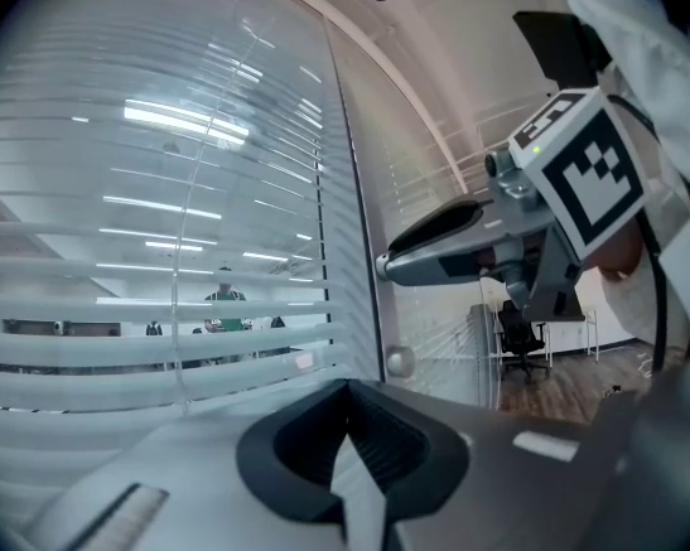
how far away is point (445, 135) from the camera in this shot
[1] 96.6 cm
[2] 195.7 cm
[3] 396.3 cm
2
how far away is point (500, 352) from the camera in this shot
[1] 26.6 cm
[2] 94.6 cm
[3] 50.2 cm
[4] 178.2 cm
4
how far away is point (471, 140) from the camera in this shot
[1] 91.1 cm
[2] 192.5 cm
2
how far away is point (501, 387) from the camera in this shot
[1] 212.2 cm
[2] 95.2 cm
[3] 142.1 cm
3
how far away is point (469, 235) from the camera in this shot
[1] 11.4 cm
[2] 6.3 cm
1
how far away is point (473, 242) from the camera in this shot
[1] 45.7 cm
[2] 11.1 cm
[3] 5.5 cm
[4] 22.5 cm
2
